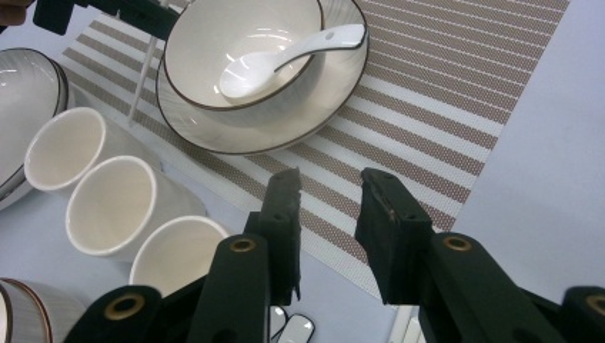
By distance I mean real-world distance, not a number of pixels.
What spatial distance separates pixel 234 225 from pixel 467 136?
18.4 centimetres

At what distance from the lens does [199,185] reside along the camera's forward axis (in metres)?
0.257

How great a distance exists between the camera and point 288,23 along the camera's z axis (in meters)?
0.247

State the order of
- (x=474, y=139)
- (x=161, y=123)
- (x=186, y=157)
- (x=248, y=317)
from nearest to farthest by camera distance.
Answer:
1. (x=248, y=317)
2. (x=474, y=139)
3. (x=186, y=157)
4. (x=161, y=123)

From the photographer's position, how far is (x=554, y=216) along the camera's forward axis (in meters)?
0.193

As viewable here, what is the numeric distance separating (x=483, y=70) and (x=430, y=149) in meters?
0.080

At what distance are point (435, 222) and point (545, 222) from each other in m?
0.065

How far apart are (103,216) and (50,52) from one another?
293 millimetres

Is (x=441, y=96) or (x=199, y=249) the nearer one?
(x=199, y=249)

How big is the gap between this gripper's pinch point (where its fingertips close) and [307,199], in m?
0.120

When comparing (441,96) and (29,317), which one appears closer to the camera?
(29,317)

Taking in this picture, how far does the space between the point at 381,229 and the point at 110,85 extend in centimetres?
34.8

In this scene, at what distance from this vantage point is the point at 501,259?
0.191 meters

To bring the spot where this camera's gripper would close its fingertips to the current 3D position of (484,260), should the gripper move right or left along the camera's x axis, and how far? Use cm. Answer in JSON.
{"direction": "right", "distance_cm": 3.0}

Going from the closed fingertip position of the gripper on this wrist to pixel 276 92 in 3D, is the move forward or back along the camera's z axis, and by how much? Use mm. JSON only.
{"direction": "forward", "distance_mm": 74}

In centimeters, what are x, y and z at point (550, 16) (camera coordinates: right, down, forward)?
(19.9, -12.5, 24.6)

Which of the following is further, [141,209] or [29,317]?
[141,209]

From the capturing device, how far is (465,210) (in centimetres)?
20.6

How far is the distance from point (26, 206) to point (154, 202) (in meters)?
0.206

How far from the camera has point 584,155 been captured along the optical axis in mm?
203

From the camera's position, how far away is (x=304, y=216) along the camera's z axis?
227 millimetres

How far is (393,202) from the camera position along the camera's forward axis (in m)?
0.081

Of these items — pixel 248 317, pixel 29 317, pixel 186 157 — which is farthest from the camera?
pixel 186 157

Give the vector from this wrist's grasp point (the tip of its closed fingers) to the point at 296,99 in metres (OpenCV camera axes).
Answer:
(-0.013, -0.056, 0.092)

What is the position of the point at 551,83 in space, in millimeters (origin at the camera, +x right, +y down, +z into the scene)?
(184, -65, 225)

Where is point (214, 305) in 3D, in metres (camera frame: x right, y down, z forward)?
(-0.015, 0.023, 0.054)

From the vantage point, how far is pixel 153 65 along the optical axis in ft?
1.059
